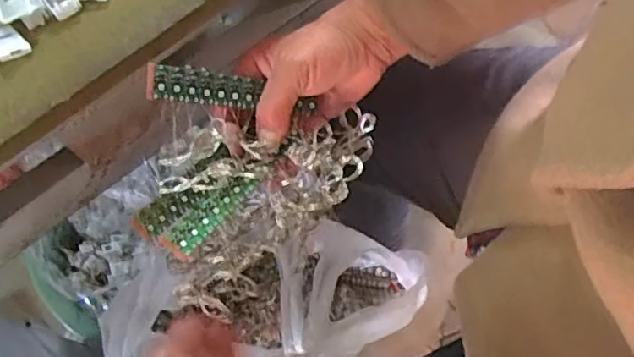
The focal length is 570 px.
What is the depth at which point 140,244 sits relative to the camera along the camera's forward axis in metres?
0.847

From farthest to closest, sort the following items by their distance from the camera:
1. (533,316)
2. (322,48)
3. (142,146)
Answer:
1. (142,146)
2. (322,48)
3. (533,316)

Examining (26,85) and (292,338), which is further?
(292,338)

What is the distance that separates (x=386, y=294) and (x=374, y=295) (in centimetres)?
2.2

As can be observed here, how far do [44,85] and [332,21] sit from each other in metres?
0.182

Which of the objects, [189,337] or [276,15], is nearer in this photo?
[189,337]

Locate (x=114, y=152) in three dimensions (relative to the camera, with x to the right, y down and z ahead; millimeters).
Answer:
(-159, -20, 452)

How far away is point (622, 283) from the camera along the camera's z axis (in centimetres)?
16.9

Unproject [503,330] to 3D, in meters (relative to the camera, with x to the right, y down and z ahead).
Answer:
(0.114, 0.093, 0.351)

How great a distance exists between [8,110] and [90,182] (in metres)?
0.128

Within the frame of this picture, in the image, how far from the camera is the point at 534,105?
0.392 meters

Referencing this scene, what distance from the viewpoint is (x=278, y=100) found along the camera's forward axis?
0.372m

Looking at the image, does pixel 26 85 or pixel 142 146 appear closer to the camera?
pixel 26 85

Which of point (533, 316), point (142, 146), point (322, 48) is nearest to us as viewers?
point (533, 316)

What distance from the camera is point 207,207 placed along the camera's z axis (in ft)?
1.222

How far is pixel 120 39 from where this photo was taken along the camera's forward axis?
0.348 m

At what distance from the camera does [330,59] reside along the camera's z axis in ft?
1.210

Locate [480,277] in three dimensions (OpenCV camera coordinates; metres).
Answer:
(0.105, 0.063, 0.367)

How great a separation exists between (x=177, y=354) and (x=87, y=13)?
0.222 meters

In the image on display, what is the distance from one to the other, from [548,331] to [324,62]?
0.680 ft

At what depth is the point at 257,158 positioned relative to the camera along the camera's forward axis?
0.380 m

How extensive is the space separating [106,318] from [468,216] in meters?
0.400

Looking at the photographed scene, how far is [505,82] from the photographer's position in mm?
493
